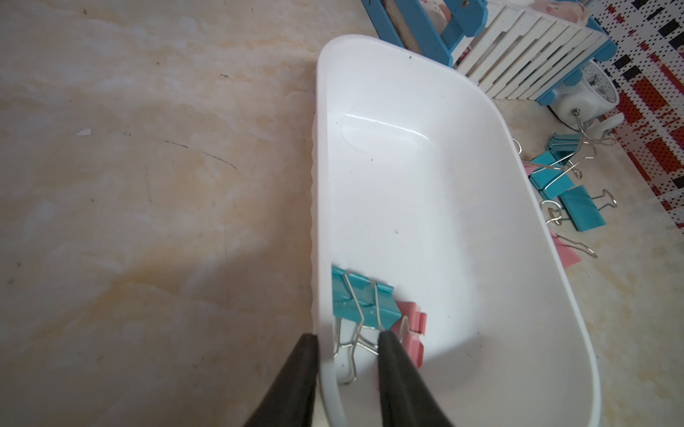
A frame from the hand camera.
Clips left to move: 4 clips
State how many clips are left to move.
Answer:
4 clips
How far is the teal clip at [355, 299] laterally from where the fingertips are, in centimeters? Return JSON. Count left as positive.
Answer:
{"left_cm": -0.7}
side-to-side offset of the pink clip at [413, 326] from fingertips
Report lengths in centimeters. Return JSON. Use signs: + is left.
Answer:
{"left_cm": -4.5}
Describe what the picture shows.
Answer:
Dark gripper fingers reach over a white bin holding teal and pink binder clips, with more clips and a blue and white basket on the table beyond.
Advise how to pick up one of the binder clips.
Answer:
Grip it gently by its coloured body.
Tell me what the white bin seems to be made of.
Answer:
Smooth plastic
